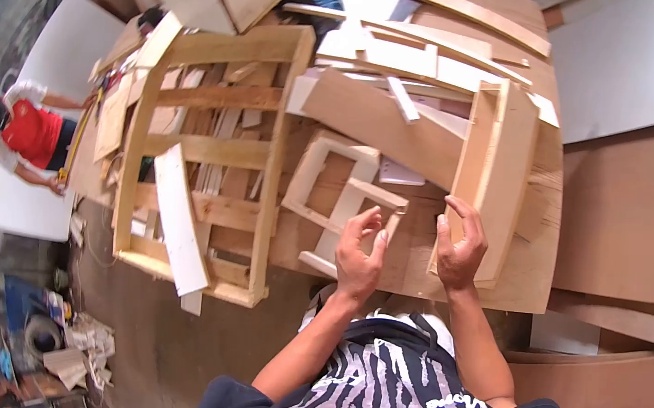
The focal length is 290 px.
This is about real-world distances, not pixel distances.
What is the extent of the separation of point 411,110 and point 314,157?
26.0 centimetres

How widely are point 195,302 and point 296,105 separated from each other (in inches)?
26.37

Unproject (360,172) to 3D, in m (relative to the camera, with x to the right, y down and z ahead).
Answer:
(0.085, -0.082, 0.726)

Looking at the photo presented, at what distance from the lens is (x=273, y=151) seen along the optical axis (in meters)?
0.701

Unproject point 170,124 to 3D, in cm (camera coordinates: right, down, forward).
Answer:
(-58.7, -29.4, 91.3)

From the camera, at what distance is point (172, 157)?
2.578 feet

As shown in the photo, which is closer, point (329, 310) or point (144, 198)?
point (329, 310)

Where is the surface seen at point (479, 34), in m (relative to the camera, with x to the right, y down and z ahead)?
(0.499, -0.593, 0.741)

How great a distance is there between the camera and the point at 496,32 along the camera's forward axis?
733mm

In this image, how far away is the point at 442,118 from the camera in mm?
612

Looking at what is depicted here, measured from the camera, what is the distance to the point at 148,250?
2.737 ft

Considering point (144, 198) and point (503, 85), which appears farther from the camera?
point (144, 198)

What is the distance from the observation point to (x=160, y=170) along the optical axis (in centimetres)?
77.7

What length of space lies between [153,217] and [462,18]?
4.207 feet

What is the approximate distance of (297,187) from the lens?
0.677 metres

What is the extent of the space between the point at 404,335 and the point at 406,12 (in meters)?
0.960

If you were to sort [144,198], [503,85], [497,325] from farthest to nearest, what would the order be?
[497,325] → [144,198] → [503,85]

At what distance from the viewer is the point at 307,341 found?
39.8 cm

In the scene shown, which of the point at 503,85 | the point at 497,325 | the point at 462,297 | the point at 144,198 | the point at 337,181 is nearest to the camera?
the point at 462,297

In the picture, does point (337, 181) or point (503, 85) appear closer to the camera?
point (503, 85)

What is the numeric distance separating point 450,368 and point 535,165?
1.879ft

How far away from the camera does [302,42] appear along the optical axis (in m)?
0.697

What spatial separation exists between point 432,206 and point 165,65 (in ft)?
3.162
